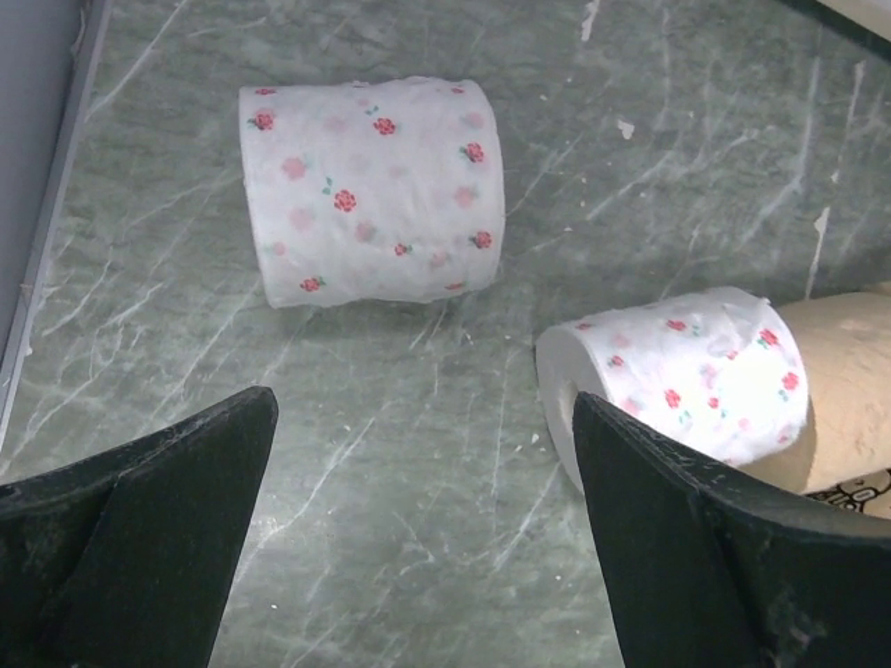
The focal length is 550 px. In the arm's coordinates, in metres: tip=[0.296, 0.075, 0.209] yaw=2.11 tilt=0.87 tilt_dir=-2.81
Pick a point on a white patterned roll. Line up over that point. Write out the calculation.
White patterned roll: at (376, 181)
Going straight down, the gripper lands at: (376, 361)
Offset right in the image ~ -0.011 m
Offset up in the image ~ 0.086 m
Image right, in the arm's axes = (cos(yaw), sin(yaw)) = (cos(2.11), sin(2.11)) = (-0.513, 0.858)
Image up, in the arm's axes = (-sin(yaw), cos(yaw)) = (-0.858, -0.513)
Move = offset right * image right + offset up * image up = -0.011 * (-0.513, 0.858) + 0.086 * (-0.858, -0.513) = (-0.068, -0.054) m
Target = tip + move = (0.296, 0.075) + (-0.068, -0.054) = (0.228, 0.021) m
Distance to move = sqrt((-0.068)**2 + (-0.054)**2) = 0.087 m
Lined up before the move (within 0.02 m)? 0.087 >= 0.02, so no
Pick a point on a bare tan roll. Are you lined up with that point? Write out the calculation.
Bare tan roll: at (842, 333)
Going straight down, the gripper lands at: (376, 361)
Offset right in the image ~ 0.266 m
Offset up in the image ~ 0.019 m
Image right, in the arm's axes = (cos(yaw), sin(yaw)) = (cos(2.11), sin(2.11)) = (-0.513, 0.858)
Image up, in the arm's axes = (-sin(yaw), cos(yaw)) = (-0.858, -0.513)
Move = offset right * image right + offset up * image up = 0.266 * (-0.513, 0.858) + 0.019 * (-0.858, -0.513) = (-0.153, 0.218) m
Target = tip + move = (0.296, 0.075) + (-0.153, 0.218) = (0.143, 0.293) m
Distance to move = sqrt((-0.153)**2 + 0.218**2) = 0.266 m
Lined up (within 0.02 m)? 0.266 >= 0.02, so no
